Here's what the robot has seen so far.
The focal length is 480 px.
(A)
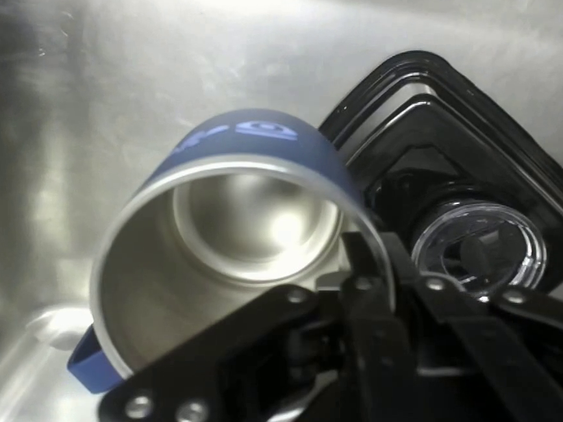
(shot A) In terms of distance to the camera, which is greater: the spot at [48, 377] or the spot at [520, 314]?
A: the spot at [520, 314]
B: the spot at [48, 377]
B: the spot at [48, 377]
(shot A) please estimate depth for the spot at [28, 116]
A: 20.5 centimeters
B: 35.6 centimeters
B: 35.6 centimeters
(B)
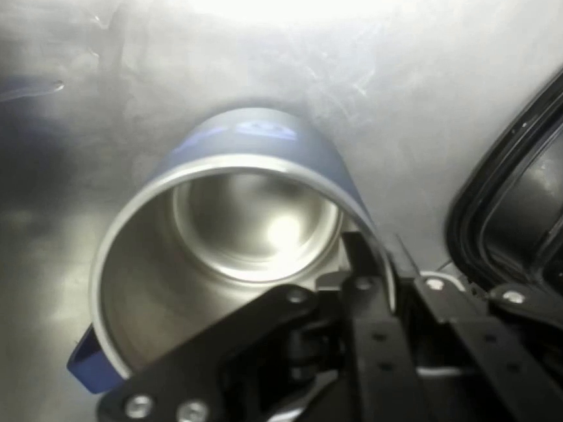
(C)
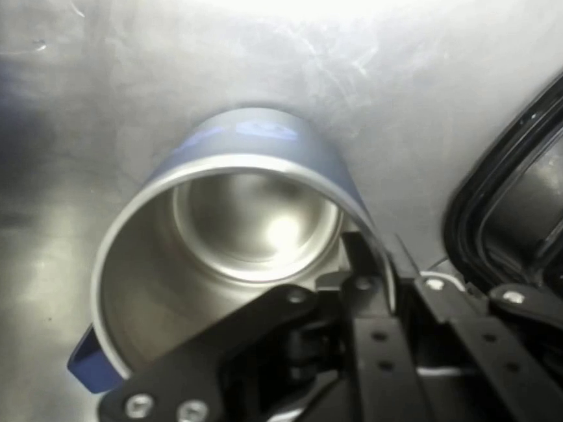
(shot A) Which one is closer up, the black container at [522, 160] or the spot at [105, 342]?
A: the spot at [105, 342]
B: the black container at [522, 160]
A: the spot at [105, 342]
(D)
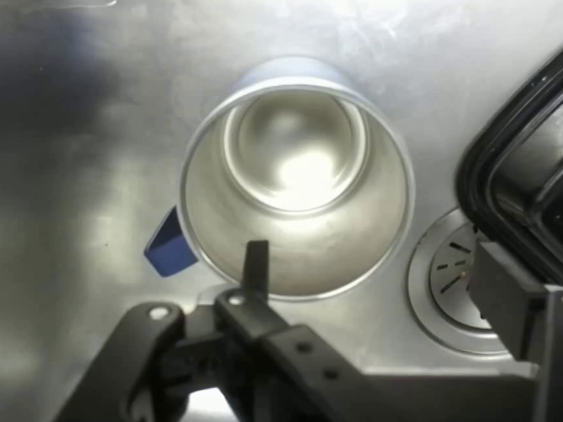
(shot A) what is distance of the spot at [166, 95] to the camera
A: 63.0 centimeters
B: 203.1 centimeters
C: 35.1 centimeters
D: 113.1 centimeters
C: 35.1 centimeters
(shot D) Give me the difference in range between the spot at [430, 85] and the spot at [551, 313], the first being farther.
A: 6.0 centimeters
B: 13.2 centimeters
B: 13.2 centimeters
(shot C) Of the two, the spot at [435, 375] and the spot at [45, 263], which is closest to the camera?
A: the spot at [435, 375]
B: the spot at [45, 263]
A: the spot at [435, 375]
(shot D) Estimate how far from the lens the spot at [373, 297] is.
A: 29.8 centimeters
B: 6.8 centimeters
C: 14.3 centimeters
A: 29.8 centimeters
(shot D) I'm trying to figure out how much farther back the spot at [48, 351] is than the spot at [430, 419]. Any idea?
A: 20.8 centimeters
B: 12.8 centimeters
A: 20.8 centimeters
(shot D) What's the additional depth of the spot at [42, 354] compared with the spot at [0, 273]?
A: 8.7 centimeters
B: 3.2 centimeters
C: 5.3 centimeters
C: 5.3 centimeters
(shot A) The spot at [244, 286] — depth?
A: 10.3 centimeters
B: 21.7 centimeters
B: 21.7 centimeters
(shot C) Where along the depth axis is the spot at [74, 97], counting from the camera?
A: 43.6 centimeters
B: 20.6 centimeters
B: 20.6 centimeters
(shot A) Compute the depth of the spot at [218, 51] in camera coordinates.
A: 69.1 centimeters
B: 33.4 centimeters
B: 33.4 centimeters
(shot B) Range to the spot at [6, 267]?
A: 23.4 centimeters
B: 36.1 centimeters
A: 23.4 centimeters
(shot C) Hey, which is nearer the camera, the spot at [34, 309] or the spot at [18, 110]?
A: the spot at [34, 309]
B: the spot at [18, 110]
B: the spot at [18, 110]
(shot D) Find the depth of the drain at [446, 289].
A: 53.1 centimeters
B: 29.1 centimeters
B: 29.1 centimeters
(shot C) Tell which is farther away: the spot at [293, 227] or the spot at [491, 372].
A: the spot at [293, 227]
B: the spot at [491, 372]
A: the spot at [293, 227]
